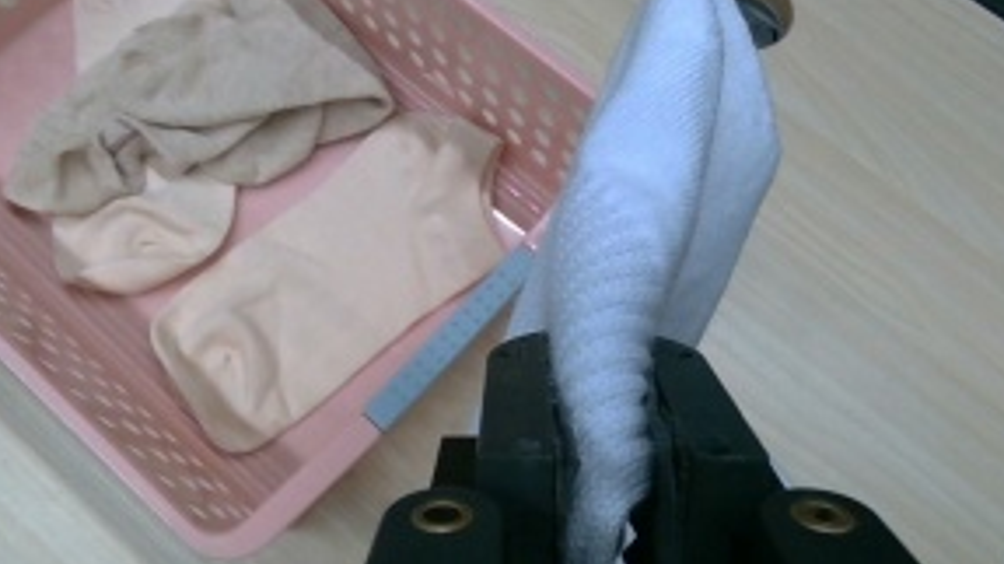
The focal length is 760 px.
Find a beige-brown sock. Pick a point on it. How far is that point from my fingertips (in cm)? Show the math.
Where the fingertips would meet: at (583, 394), depth: about 11.2 cm
Beige-brown sock: at (292, 313), depth: about 33.6 cm
Forward = object depth - fingertip depth = 33.6 - 11.2 = 22.4 cm
Right of the fingertips: about -11.1 cm
Down from the fingertips: about -2.2 cm
Total distance = sqrt(forward^2 + right^2 + down^2) = sqrt(22.4^2 + (-11.1)^2 + (-2.2)^2) = 25.1 cm
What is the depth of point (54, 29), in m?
0.372
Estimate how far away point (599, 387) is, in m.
0.093
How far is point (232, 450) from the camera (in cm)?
31.7
